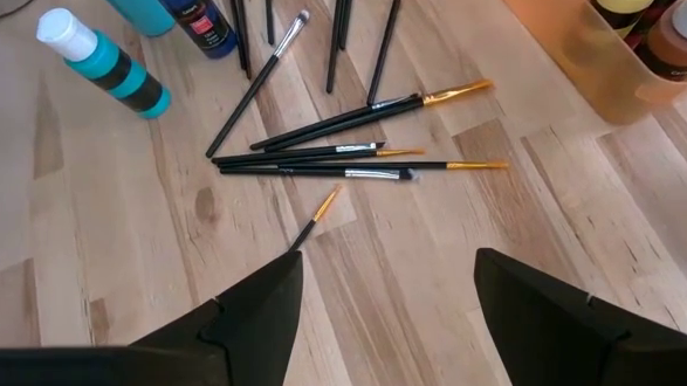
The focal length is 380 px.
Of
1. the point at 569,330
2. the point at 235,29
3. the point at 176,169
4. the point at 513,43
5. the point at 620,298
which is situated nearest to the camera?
the point at 569,330

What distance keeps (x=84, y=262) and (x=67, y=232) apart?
0.034m

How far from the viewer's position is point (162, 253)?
0.303 m

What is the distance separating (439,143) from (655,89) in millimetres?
132

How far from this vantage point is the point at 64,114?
36.4cm

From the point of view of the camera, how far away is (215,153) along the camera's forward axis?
0.320 meters

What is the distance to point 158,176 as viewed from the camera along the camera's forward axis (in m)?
0.325

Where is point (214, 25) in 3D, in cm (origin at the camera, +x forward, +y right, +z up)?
(31.7, -10.5, 13.8)

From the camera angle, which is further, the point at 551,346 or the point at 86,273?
the point at 86,273

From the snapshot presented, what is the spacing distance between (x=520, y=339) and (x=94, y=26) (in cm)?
46.8

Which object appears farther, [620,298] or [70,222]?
[70,222]

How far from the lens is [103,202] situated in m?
0.328

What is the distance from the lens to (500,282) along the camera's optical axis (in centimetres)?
8.8

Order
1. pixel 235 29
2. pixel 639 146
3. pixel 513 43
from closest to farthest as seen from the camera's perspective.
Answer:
pixel 639 146 < pixel 513 43 < pixel 235 29

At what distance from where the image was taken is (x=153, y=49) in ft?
1.202

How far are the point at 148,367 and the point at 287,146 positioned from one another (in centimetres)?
27.5

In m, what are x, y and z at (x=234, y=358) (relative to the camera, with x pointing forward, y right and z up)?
(0.061, -0.017, -0.027)

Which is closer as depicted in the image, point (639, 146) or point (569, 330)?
point (569, 330)

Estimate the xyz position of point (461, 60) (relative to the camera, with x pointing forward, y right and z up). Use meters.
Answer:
(0.300, 0.095, 0.106)

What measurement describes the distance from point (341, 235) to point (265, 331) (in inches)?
8.05

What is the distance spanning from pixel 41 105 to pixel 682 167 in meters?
0.537

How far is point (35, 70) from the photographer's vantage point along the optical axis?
388 mm

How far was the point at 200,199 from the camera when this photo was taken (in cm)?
31.0
